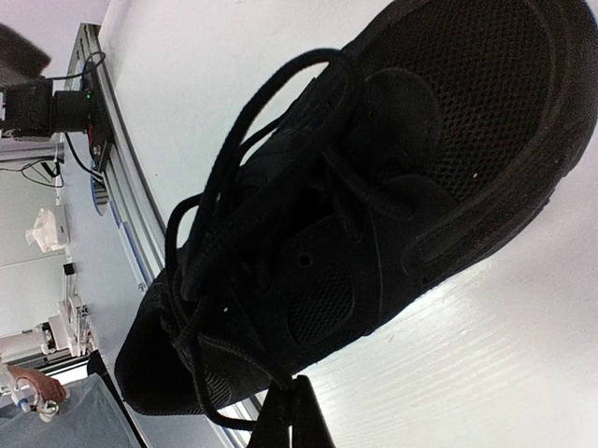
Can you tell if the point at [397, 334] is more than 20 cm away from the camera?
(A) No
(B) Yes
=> (A)
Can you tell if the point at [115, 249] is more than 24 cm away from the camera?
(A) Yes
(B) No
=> (A)
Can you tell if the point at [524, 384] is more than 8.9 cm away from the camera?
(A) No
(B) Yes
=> (B)
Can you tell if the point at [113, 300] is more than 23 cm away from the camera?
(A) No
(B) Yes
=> (B)
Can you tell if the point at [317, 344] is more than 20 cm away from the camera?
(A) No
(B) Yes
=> (A)
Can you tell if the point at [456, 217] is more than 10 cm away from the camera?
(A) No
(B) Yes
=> (A)
